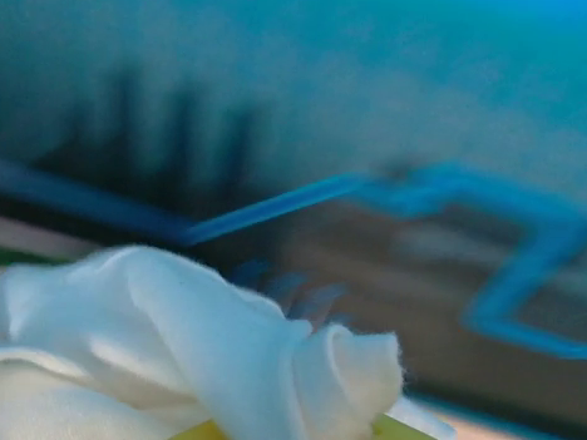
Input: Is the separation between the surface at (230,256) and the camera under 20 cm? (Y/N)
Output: N
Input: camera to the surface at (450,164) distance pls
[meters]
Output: Roughly 0.330 m.
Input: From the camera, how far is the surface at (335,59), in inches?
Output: The camera is 11.8 in from the surface at (335,59).
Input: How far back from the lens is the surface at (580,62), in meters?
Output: Somewhere near 0.268 m.
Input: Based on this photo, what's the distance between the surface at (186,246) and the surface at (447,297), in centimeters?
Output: 23.8 cm or so.
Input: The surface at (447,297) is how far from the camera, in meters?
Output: Roughly 0.419 m from the viewpoint.
